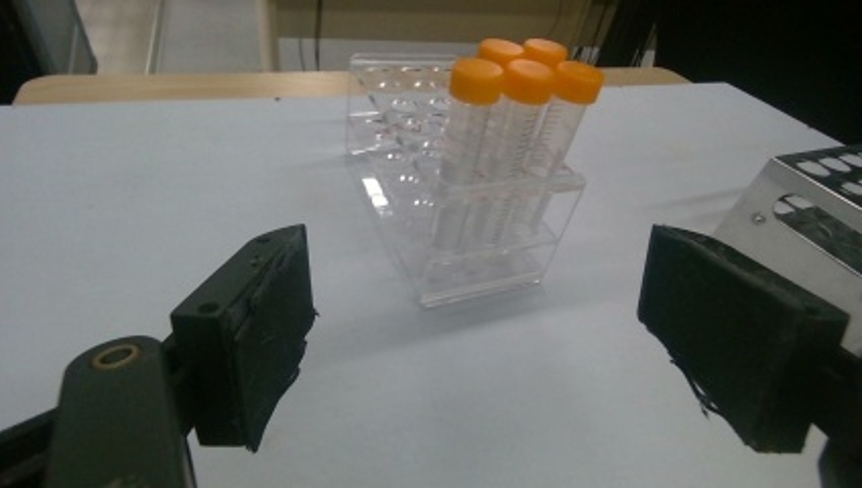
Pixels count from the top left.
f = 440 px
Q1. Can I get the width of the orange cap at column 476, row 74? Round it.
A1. About 0.02 meters.

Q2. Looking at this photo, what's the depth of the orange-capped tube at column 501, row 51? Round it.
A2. About 0.19 meters.

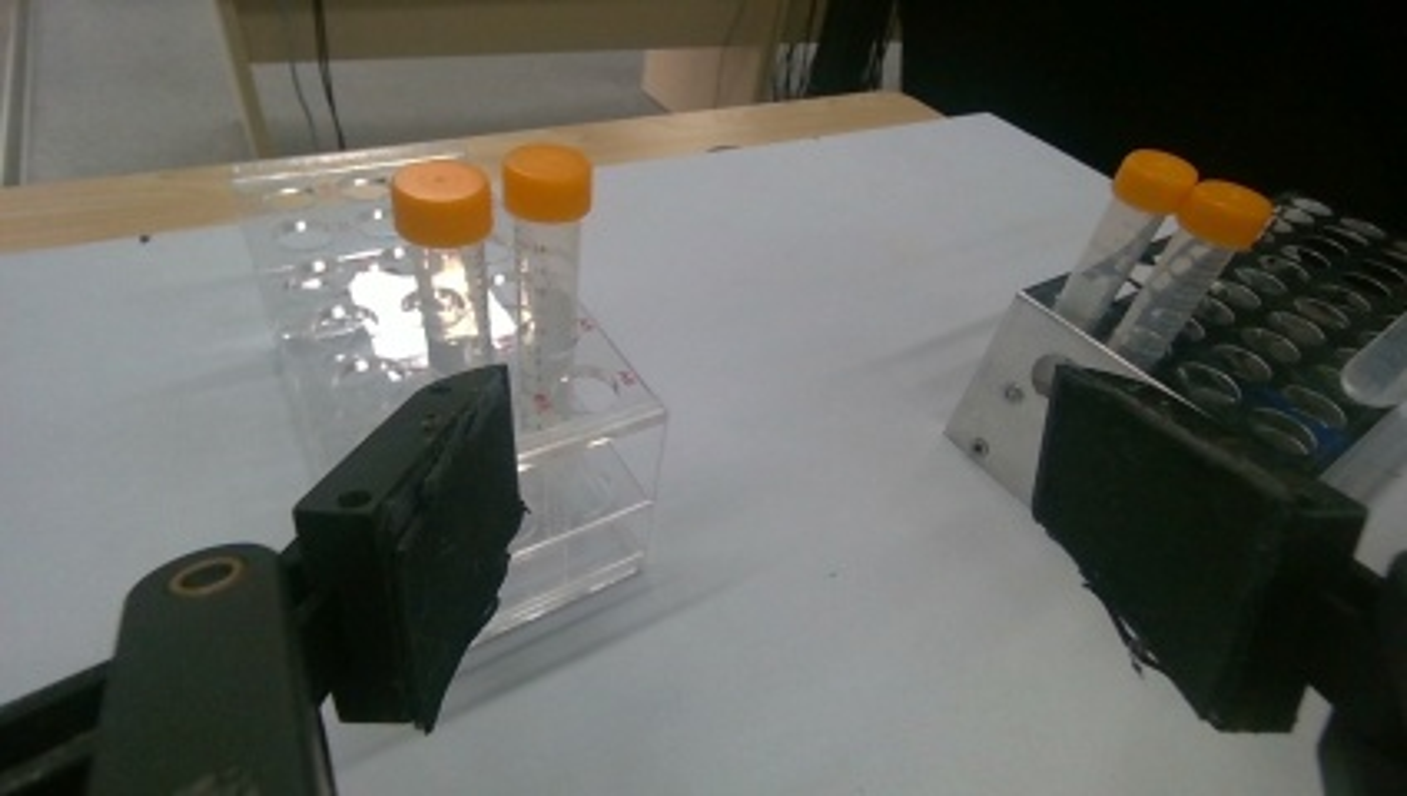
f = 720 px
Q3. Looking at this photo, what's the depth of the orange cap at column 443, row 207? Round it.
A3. About 0.15 meters.

